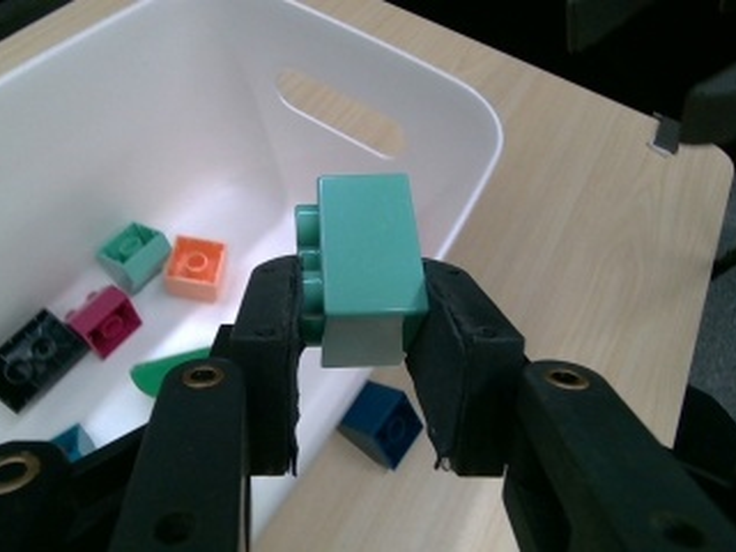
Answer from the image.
[request] open gripper how much for the mint-green brick at (364, 290)? Use centimetres.
[reply] 2.0
[request] How long would the mint-green brick at (364, 290) be if I held it up to a ruler? Use centimetres.
[reply] 3.5
[request] Is the white bin at (141, 127) or the mint-green brick at (364, 290) the nearer one?
[reply] mint-green brick
[request] What's the camera's distance to the mint toy brick at (134, 254)? Use centimetres.
[reply] 29.3
[request] Judging by the image, how wide do you think the mint toy brick at (134, 254) is? Use centimetres.
[reply] 3.9
